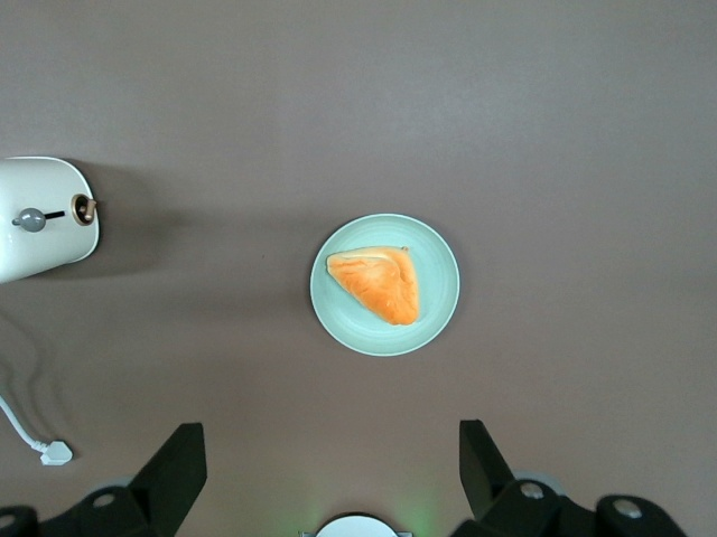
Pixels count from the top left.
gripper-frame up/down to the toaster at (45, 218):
Up by 6.9 centimeters.
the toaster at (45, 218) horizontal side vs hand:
Left.
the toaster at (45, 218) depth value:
43.3 centimeters.
